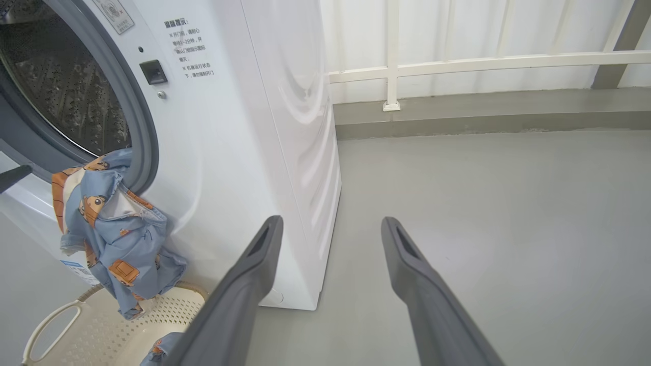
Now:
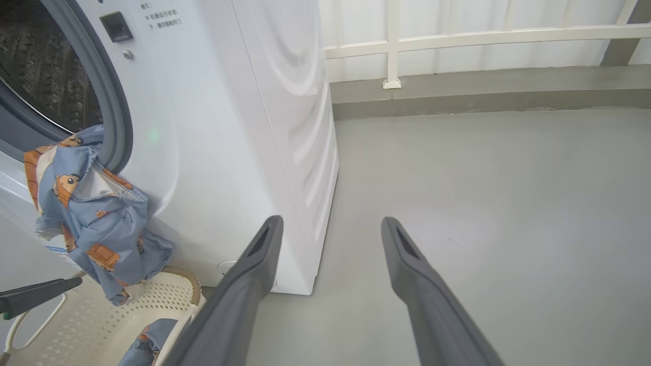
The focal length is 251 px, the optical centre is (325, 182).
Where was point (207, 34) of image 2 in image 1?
[235, 83]
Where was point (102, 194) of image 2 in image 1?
[126, 214]
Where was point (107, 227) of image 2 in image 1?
[129, 244]
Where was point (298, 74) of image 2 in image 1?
[306, 105]
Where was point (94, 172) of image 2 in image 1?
[119, 193]
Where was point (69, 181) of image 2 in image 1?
[96, 202]
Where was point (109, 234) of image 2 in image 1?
[130, 251]
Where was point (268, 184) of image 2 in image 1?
[280, 207]
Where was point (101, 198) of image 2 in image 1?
[125, 218]
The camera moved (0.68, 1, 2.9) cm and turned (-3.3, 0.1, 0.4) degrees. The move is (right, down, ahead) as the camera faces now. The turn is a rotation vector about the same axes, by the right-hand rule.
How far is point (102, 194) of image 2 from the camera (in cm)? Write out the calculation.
Match in image 1: (126, 214)
Lens distortion: too large to triangulate
Depth: about 28.6 cm
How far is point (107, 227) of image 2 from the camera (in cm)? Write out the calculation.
Match in image 1: (129, 244)
Lens distortion: too large to triangulate
Depth: about 28.3 cm
